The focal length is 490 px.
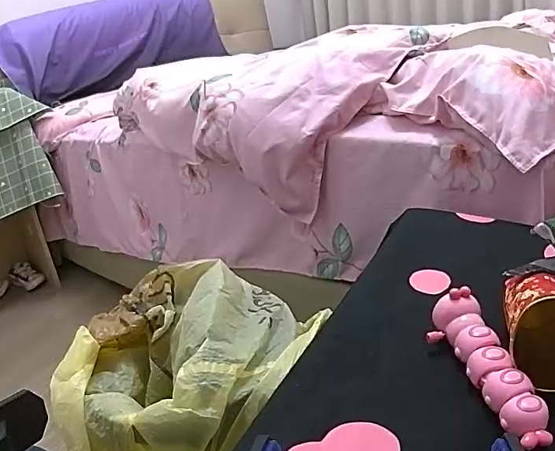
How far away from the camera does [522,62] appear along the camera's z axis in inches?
23.04

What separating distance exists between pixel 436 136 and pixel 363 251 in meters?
0.24

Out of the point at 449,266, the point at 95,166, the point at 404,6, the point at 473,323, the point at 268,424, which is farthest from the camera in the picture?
the point at 404,6

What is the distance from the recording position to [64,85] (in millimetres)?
1879

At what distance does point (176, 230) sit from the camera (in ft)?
3.94

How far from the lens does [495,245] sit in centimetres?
48.2

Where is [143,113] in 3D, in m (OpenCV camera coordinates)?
(-0.304, -0.255, 1.050)

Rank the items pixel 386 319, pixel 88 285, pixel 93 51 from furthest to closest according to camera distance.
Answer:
pixel 93 51, pixel 88 285, pixel 386 319

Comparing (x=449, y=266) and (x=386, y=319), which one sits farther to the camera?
(x=449, y=266)

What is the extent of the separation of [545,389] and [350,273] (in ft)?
1.85

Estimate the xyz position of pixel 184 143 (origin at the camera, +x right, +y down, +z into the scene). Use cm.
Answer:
(-18.5, -16.4, 94.8)

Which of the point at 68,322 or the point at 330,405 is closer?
the point at 330,405

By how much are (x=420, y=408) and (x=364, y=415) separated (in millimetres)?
37

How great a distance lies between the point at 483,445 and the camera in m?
0.25

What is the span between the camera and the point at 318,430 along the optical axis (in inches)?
11.18

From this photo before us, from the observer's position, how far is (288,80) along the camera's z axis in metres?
0.80

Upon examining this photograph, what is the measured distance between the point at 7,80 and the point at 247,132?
5.016ft

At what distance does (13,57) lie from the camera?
1740mm

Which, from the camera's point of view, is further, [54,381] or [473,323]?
[54,381]

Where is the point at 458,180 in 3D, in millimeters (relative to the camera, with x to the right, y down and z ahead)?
(246, -67, 643)

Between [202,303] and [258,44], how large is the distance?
2.48 m

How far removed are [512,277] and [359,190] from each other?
0.43 metres

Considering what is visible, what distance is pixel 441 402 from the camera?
0.29 meters
